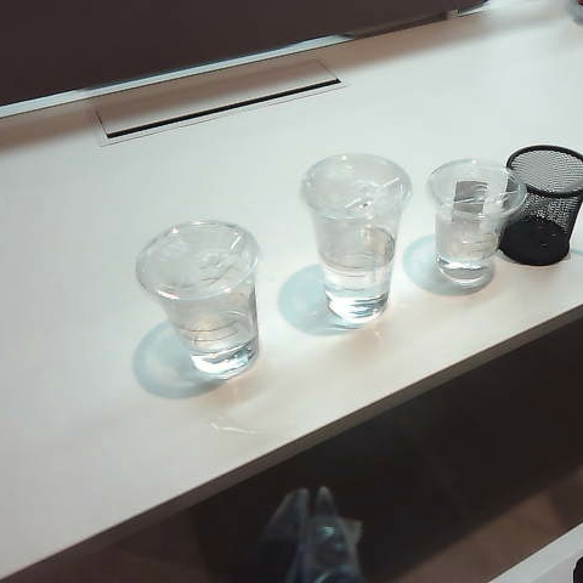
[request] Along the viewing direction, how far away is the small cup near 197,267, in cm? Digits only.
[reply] 43.7
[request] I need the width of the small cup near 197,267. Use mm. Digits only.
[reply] 83
